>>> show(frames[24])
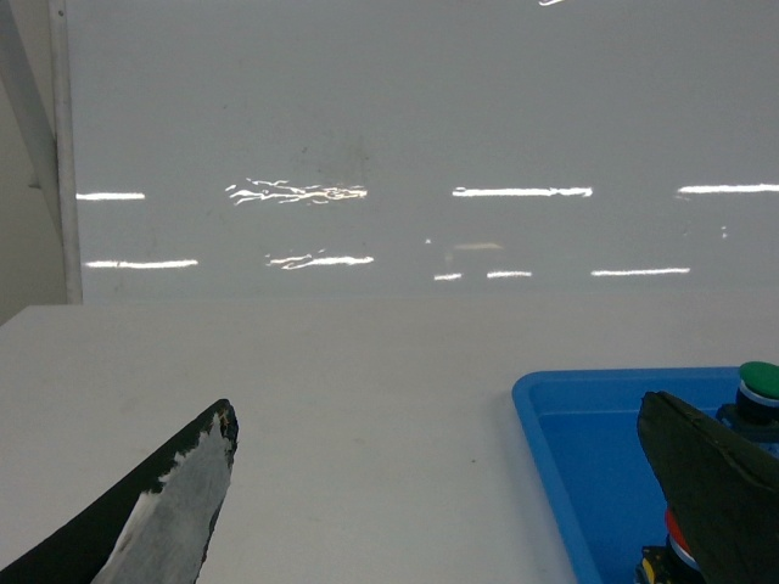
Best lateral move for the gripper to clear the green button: left.
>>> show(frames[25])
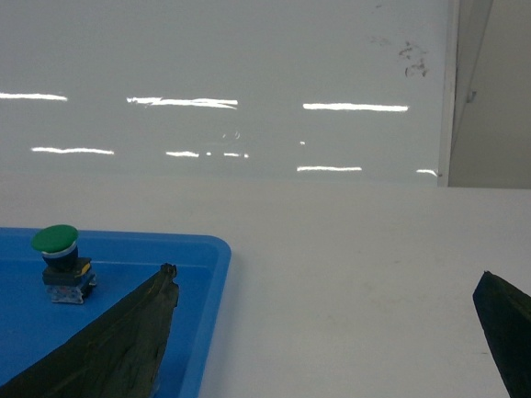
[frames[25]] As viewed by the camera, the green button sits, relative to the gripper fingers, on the left.
